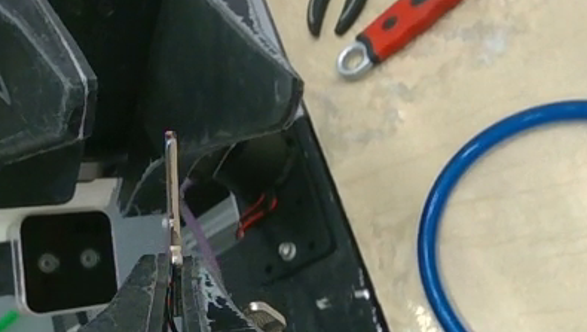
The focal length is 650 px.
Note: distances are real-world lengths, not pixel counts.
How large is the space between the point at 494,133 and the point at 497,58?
6.4 centimetres

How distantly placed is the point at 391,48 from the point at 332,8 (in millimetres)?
95

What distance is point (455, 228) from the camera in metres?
0.449

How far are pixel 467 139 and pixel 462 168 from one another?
0.025 m

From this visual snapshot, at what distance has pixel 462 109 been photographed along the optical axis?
482 millimetres

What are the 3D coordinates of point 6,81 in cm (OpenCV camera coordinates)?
(-6.9, -2.0, 14.6)

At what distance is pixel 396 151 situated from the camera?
1.635ft

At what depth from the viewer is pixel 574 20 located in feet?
1.515

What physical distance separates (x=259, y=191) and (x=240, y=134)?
14.39 inches

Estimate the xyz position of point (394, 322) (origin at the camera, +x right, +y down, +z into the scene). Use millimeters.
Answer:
(65, 103, 444)

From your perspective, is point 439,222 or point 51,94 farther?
point 439,222

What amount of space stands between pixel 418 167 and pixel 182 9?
32.8 cm

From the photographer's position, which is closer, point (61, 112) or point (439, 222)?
point (61, 112)

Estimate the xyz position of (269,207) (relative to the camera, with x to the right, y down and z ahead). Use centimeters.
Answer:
(-2.1, 3.4, 52.6)

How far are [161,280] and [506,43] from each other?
0.420 m

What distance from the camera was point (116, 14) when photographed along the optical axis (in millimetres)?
188

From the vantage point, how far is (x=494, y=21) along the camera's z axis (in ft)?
1.629

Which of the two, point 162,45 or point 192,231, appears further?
point 192,231

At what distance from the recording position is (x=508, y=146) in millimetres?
451

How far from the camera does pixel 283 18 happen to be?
2.071 feet

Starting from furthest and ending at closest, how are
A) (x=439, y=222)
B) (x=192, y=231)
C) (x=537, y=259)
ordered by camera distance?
(x=192, y=231) > (x=439, y=222) > (x=537, y=259)

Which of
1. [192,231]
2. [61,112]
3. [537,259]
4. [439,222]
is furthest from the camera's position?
[192,231]

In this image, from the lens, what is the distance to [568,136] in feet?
1.418
